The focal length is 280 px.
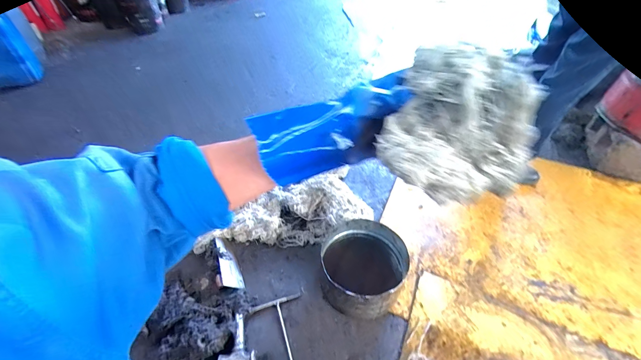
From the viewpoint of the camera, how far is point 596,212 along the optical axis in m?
1.185

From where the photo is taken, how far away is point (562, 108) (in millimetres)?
1001

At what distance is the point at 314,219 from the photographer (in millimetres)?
1049

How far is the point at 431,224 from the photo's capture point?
43.75 inches

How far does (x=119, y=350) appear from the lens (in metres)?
0.274

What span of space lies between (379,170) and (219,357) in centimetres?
94.0

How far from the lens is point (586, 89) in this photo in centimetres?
100.8

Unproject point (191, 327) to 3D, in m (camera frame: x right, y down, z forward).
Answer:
(-0.353, 0.404, 0.774)

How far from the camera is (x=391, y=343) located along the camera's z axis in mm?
806

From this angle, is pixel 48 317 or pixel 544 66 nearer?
pixel 48 317

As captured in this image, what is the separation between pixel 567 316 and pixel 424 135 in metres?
1.045

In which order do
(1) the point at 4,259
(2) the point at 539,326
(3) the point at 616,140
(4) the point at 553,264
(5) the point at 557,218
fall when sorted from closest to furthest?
(1) the point at 4,259 → (2) the point at 539,326 → (4) the point at 553,264 → (5) the point at 557,218 → (3) the point at 616,140

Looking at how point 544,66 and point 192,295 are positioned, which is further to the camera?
point 544,66

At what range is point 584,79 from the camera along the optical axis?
0.922m

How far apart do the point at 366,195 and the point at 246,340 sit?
0.707 metres

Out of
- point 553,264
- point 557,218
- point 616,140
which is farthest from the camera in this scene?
point 616,140

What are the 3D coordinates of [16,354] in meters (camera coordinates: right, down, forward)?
(-0.209, 0.120, 0.194)

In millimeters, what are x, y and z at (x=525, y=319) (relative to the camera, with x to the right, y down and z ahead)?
(627, 428, 865)

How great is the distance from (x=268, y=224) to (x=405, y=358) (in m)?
0.584

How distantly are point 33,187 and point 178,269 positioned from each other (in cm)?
84.0

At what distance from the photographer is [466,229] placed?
3.637 ft

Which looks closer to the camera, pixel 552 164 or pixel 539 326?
pixel 539 326

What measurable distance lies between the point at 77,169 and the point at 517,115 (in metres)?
0.392
